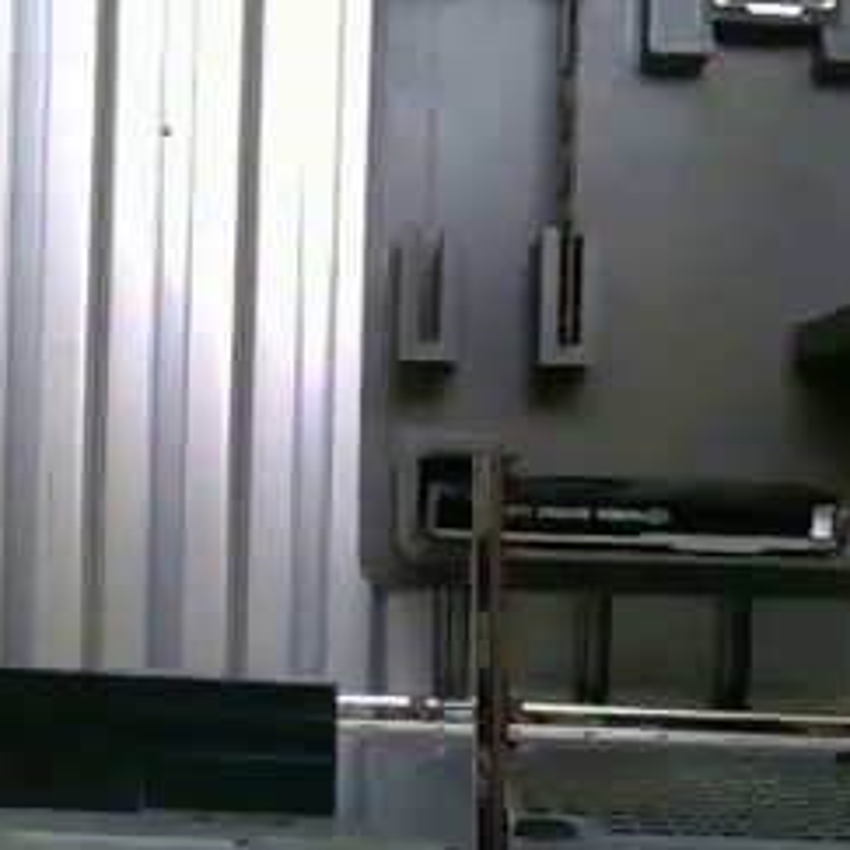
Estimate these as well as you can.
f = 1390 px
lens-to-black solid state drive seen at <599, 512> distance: 30.1 cm
